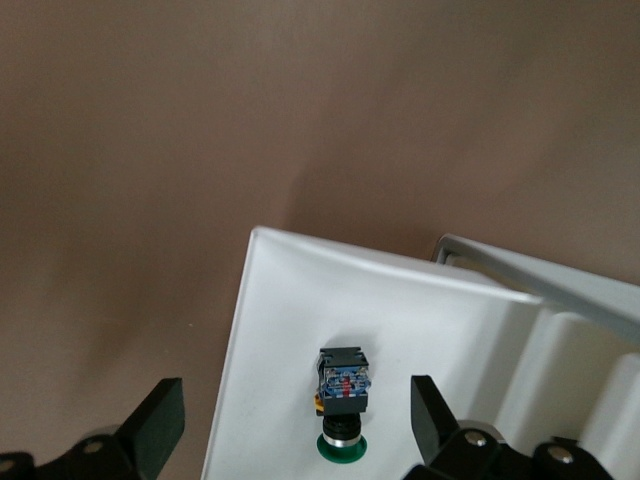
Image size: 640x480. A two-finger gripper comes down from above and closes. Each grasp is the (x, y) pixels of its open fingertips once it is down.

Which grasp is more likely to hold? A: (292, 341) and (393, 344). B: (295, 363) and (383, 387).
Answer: B

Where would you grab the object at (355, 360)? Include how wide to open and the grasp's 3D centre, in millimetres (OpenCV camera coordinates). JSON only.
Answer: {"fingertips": [[285, 392], [382, 394]], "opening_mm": 77, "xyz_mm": [10, 117, 297]}

